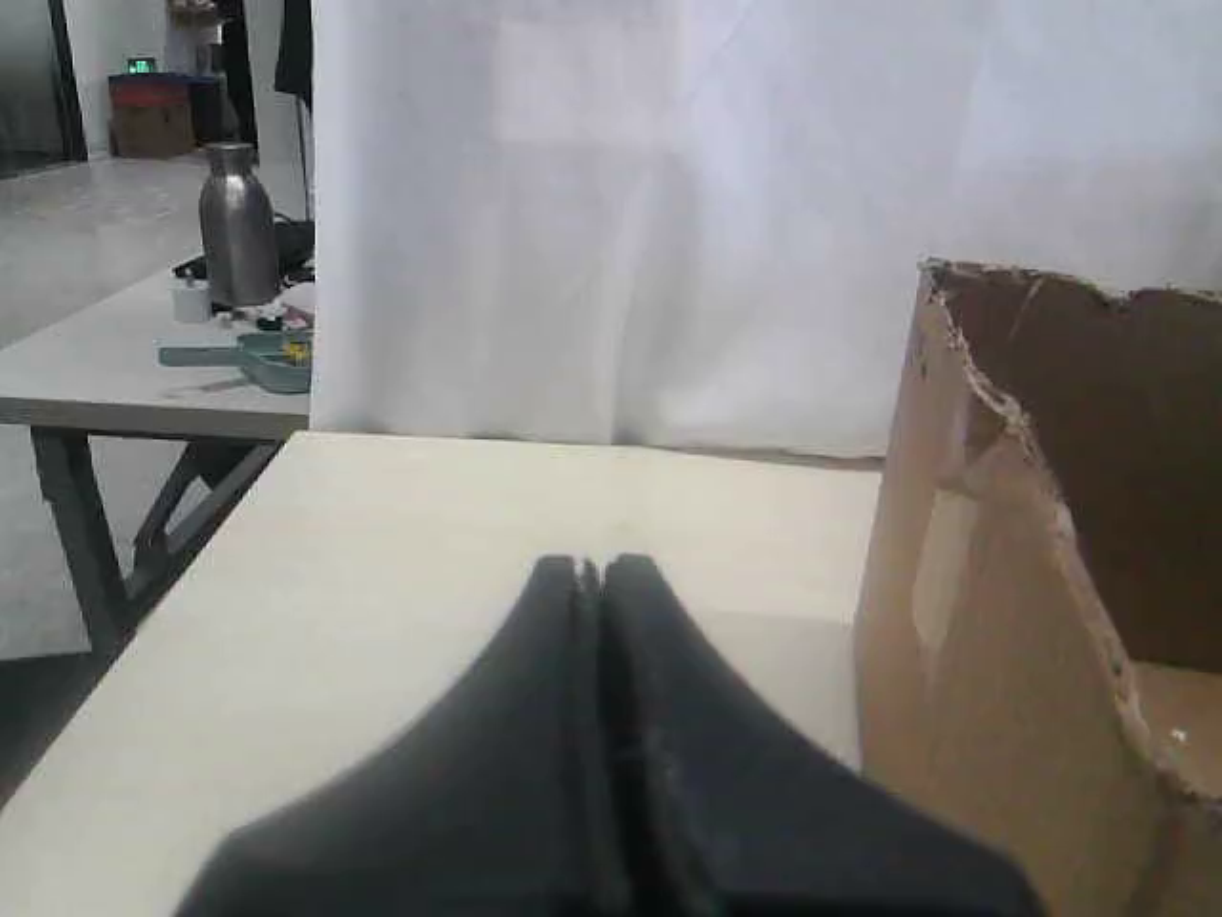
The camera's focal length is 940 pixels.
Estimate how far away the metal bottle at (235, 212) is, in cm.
109.1
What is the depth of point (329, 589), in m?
0.530
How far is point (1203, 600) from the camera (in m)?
0.466
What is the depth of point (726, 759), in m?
0.072
